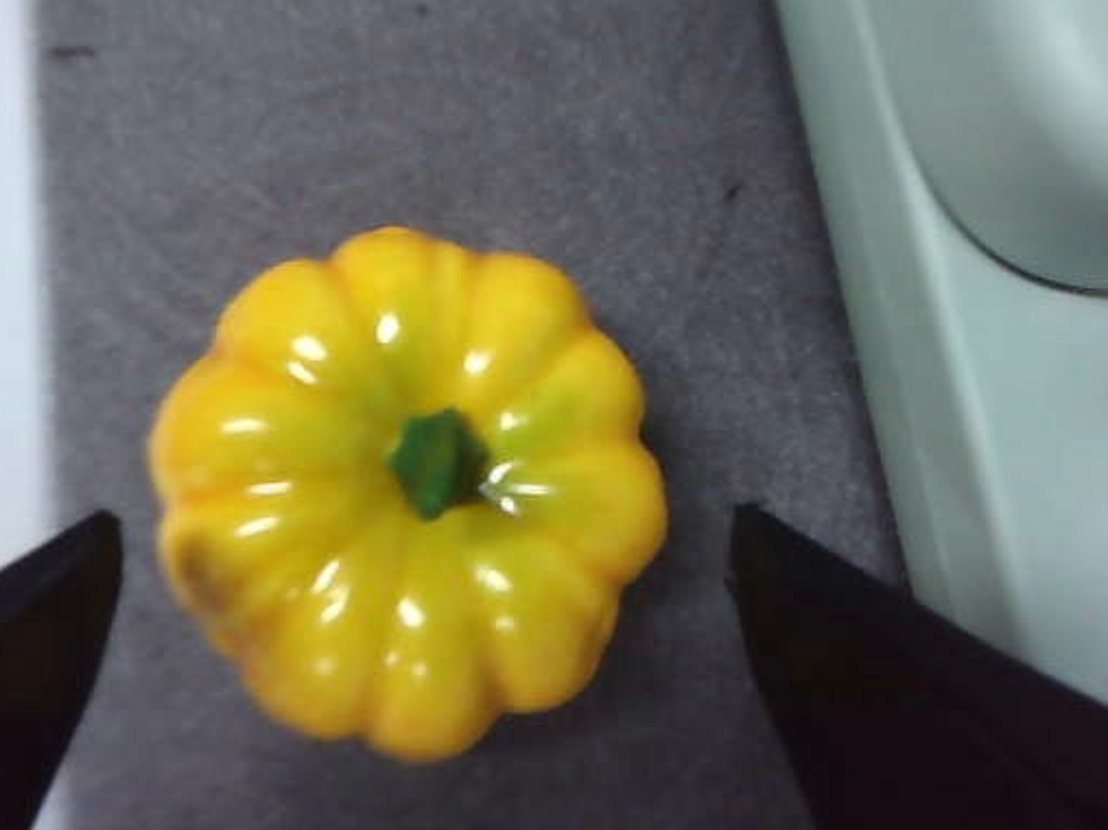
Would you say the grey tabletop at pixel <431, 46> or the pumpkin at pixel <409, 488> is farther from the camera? It's the grey tabletop.
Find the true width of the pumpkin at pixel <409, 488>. Maybe 3.0 inches.
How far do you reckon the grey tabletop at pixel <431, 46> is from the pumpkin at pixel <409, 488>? I'd say 4.3 inches.
